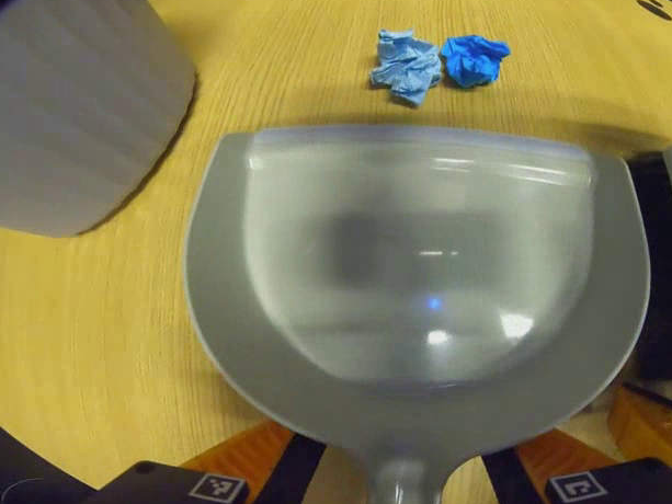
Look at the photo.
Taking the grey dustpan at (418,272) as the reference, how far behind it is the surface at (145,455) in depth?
25 millimetres
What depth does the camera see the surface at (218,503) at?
61 millimetres
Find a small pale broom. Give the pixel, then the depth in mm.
not visible
